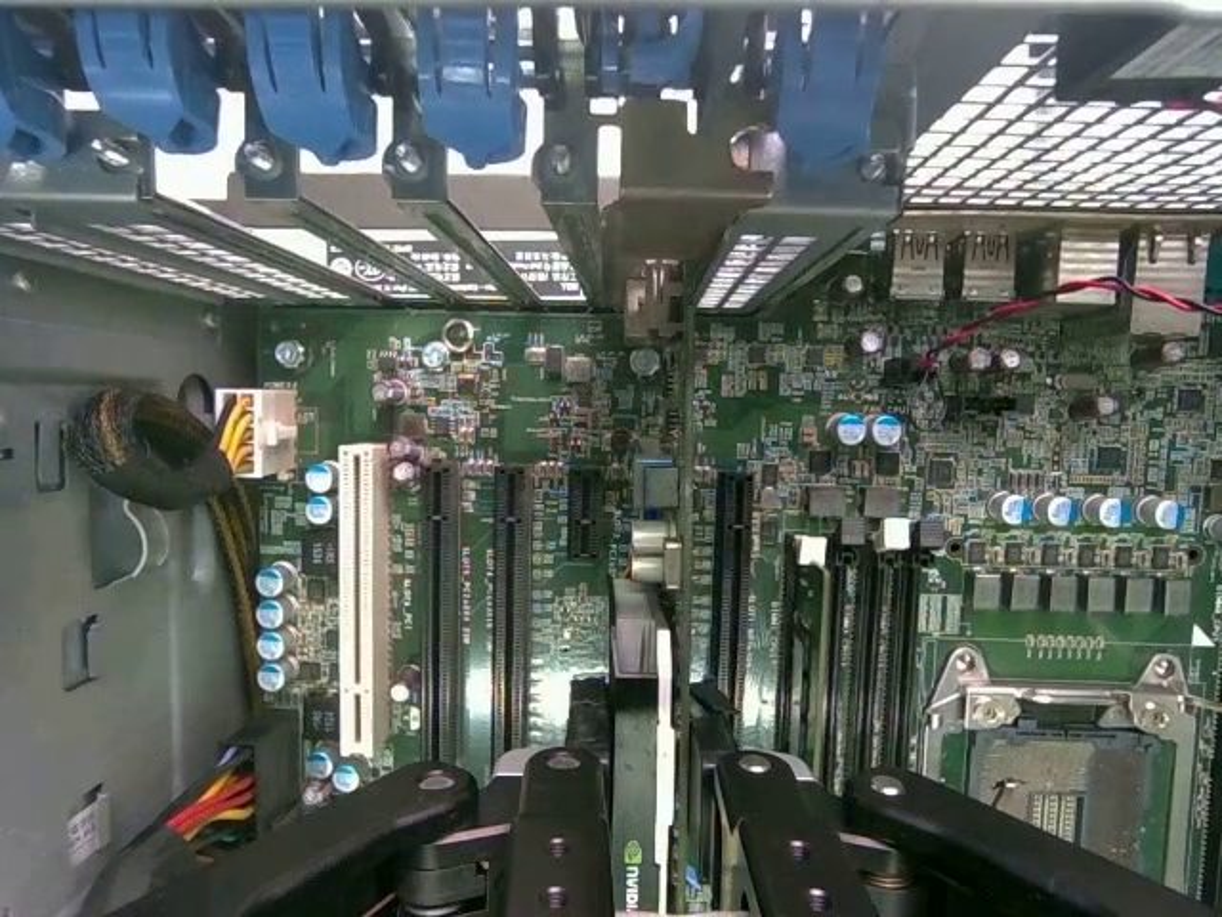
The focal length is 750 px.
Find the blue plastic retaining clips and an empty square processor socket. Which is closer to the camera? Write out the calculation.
Blue plastic retaining clips: at (306, 77), depth ≈ 8.6 cm
Empty square processor socket: at (1062, 765), depth ≈ 21.1 cm
Depths: 8.6 < 21.1
Answer: blue plastic retaining clips
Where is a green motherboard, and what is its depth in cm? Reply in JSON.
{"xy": [476, 381], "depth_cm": 21.0}
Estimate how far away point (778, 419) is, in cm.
20.8
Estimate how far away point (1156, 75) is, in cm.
7.4
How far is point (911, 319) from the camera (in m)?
0.202
